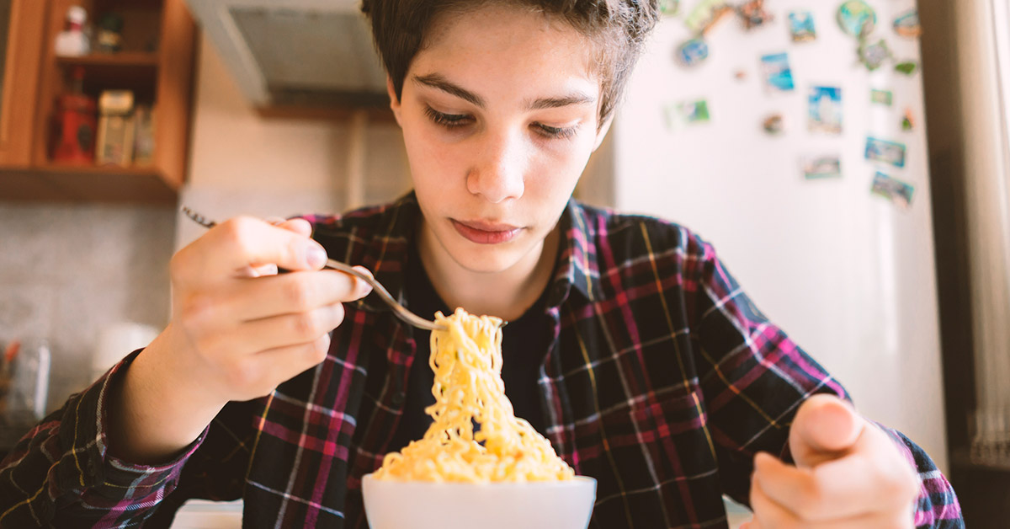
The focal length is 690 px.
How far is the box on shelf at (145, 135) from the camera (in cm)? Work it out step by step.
Opposite edges: (145, 105), (143, 166)
Physical size ~ 22.1 cm
Size in pixels = sqrt((145 - 143)**2 + (166 - 105)**2) = 61 px
Distance = focal length * physical size / size in pixels = 690 * 22.1 / 61 = 250.0 cm
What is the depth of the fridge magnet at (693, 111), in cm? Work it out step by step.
Opposite edges: (676, 109), (709, 109)
Physical size ~ 8.0 cm
Size in pixels = 709 - 676 = 33 px
Distance = focal length * physical size / size in pixels = 690 * 8.0 / 33 = 167.3 cm
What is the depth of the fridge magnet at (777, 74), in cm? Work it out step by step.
Opposite edges: (774, 53), (781, 91)
Physical size ~ 9.4 cm
Size in pixels = sqrt((781 - 774)**2 + (91 - 53)**2) = 39 px
Distance = focal length * physical size / size in pixels = 690 * 9.4 / 39 = 166.3 cm
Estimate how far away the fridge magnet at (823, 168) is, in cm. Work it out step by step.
Opposite edges: (801, 168), (841, 165)
Physical size ~ 9.7 cm
Size in pixels = sqrt((841 - 801)**2 + (168 - 165)**2) = 40 px
Distance = focal length * physical size / size in pixels = 690 * 9.7 / 40 = 167.3 cm
